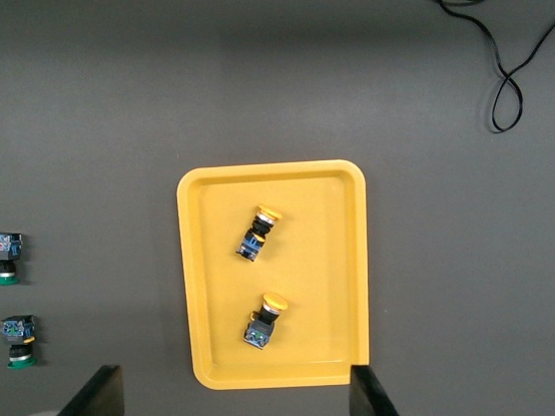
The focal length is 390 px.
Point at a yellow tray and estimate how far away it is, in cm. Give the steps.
Position in the image: (313, 258)
Opposite edges: (269, 164), (281, 386)
Apparent size = √((281 − 269)² + (386 − 164)²) = 222 px
Actual size ≈ 33.0 cm
Depth = focal length × actual size ÷ apparent size = 390 × 33.0 ÷ 222 = 58.0 cm
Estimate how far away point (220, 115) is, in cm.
56.0
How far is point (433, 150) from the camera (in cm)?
55.4
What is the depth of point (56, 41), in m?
0.555
